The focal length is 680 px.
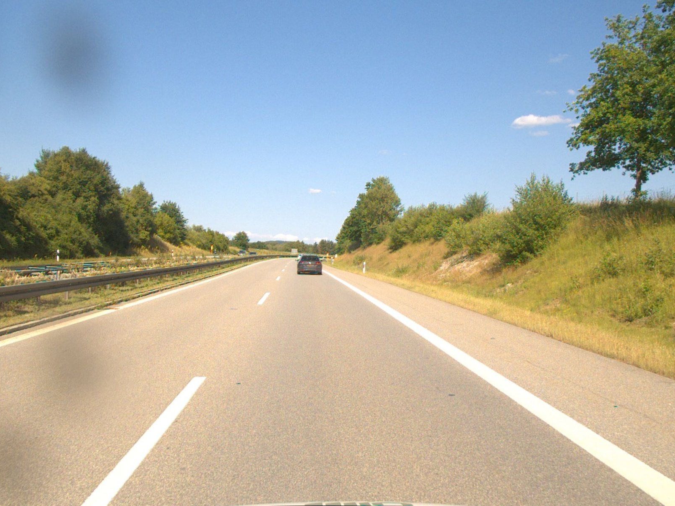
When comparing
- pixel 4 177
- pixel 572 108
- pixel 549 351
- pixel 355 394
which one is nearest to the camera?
pixel 355 394

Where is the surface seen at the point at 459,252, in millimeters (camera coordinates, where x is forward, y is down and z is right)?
(48994, -42, 8699)

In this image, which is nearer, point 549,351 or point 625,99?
point 549,351

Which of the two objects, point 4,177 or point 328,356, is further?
point 4,177

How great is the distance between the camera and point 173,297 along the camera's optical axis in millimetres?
22984

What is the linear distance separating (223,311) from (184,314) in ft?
4.49

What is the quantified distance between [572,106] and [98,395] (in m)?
32.4

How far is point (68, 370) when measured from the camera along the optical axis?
28.7 feet

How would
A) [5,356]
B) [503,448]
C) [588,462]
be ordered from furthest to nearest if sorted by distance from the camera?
1. [5,356]
2. [503,448]
3. [588,462]

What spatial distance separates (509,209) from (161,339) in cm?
2484

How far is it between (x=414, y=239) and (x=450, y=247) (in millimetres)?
27923

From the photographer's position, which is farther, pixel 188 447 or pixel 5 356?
pixel 5 356

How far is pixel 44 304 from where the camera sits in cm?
1646

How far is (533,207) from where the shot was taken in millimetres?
32907

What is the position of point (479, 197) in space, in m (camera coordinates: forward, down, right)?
(63.29, -4.91, 13.09)

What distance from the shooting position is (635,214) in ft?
94.8

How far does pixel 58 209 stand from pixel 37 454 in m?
67.0

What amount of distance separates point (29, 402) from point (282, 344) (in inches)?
201

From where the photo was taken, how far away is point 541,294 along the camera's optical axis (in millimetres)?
25509

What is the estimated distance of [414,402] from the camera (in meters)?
7.03

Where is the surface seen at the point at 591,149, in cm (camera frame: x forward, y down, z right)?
(3474, -500, 1286)

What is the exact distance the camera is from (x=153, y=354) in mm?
10099

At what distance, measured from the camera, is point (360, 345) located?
11457 millimetres
